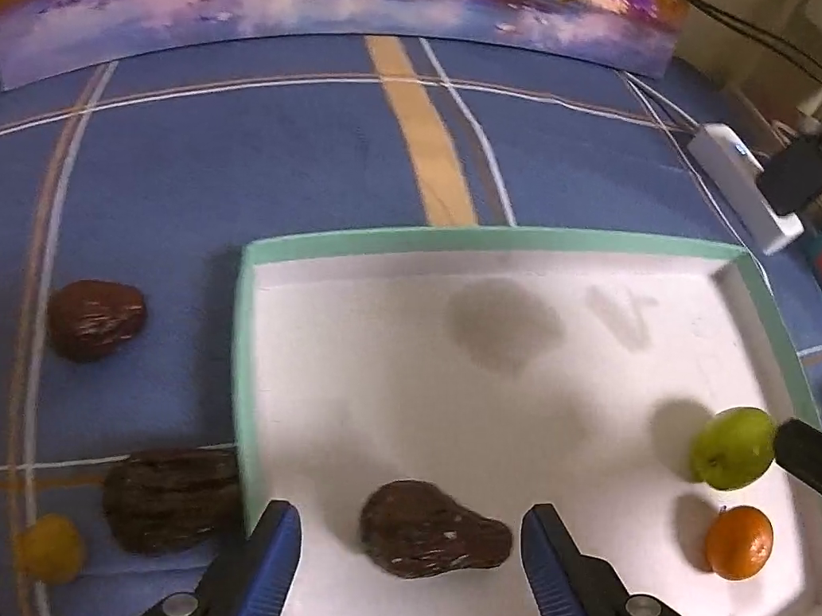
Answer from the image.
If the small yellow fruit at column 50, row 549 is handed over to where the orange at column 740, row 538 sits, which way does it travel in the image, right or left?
Right.
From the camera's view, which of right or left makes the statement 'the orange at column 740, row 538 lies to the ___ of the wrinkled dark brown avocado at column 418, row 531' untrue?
Left.
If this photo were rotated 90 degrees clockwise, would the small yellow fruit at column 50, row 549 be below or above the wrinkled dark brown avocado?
Above.
